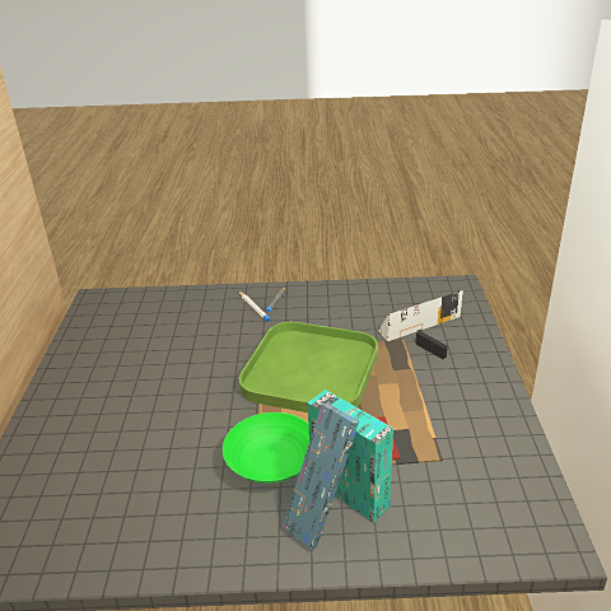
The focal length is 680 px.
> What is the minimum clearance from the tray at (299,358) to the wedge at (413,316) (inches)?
1.2
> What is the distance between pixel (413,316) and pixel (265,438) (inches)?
14.3
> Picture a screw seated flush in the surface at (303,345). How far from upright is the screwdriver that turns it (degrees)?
0
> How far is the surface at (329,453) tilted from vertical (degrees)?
28
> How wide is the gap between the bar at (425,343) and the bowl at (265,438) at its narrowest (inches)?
11.5
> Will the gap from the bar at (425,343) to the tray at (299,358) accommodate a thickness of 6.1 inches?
no
